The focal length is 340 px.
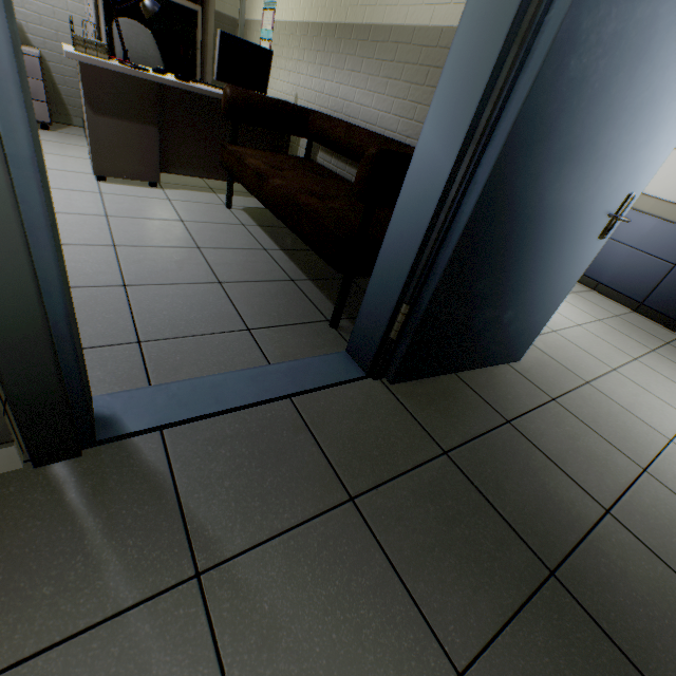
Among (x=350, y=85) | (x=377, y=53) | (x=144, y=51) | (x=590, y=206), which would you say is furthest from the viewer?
(x=144, y=51)

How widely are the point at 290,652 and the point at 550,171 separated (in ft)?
5.54

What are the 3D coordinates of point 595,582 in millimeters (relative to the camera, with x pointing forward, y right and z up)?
(1142, 869, -826)

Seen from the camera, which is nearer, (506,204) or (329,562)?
(329,562)

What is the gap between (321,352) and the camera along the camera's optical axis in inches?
70.1

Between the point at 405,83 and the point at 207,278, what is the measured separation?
6.25 feet

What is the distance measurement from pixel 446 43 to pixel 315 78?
1.56 meters

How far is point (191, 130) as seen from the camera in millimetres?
3051

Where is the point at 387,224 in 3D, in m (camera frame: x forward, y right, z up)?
(2.07, 0.30, 0.69)

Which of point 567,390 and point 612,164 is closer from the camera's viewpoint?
point 612,164

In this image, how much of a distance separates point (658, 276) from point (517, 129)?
4150 mm

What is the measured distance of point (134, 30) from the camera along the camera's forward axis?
3.53 m

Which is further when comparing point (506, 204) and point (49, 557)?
point (506, 204)

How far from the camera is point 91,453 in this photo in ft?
3.45

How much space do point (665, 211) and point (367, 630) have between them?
498cm

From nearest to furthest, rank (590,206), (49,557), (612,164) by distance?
1. (49,557)
2. (612,164)
3. (590,206)

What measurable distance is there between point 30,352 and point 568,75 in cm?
166

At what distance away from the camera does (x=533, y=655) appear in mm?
925

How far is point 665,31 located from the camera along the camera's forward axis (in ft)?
3.58

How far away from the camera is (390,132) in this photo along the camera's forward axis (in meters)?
2.51

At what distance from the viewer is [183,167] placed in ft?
10.5

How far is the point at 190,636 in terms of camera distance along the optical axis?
78 centimetres

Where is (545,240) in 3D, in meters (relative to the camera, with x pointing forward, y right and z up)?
(1.50, 0.92, 0.43)
